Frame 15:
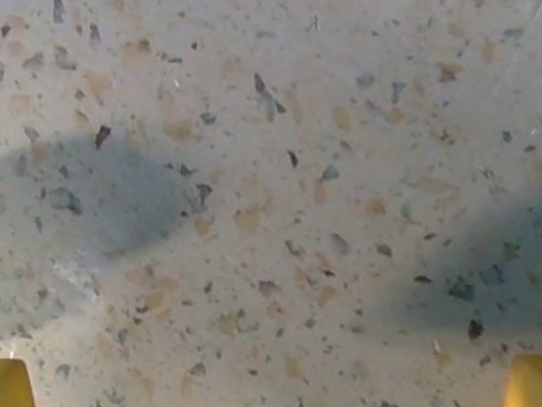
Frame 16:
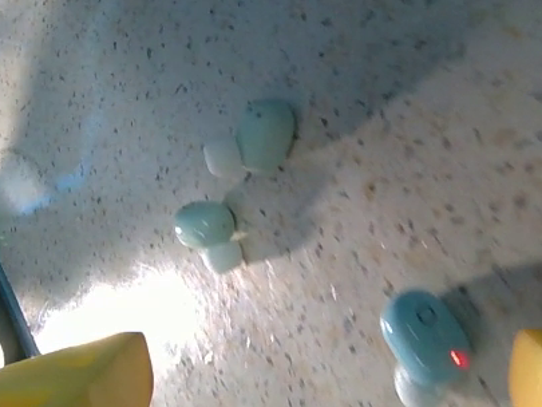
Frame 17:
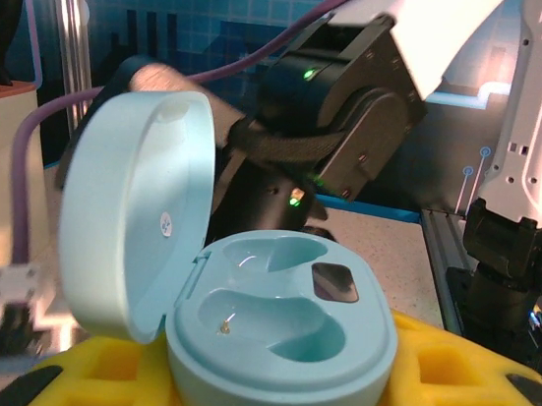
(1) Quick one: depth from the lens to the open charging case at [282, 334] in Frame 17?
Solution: 67 millimeters.
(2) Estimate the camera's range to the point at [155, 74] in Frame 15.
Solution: 101 millimeters.
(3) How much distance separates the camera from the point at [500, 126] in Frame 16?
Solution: 105 millimeters.
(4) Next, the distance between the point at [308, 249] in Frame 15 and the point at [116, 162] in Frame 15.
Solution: 31 millimeters.
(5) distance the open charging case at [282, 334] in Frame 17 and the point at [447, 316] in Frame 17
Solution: 432 millimeters.
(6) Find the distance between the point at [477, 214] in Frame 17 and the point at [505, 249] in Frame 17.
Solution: 44 millimeters.
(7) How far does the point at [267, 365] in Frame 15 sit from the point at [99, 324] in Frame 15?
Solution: 27 millimeters.
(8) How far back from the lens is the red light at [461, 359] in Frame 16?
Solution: 109 millimeters.
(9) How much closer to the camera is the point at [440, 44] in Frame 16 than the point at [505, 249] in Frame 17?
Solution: 244 millimeters.
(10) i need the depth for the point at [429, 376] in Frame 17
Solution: 68 millimeters.
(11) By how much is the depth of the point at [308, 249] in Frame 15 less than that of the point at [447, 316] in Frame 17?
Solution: 335 millimeters.
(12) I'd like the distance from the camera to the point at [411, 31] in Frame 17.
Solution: 182 millimeters.
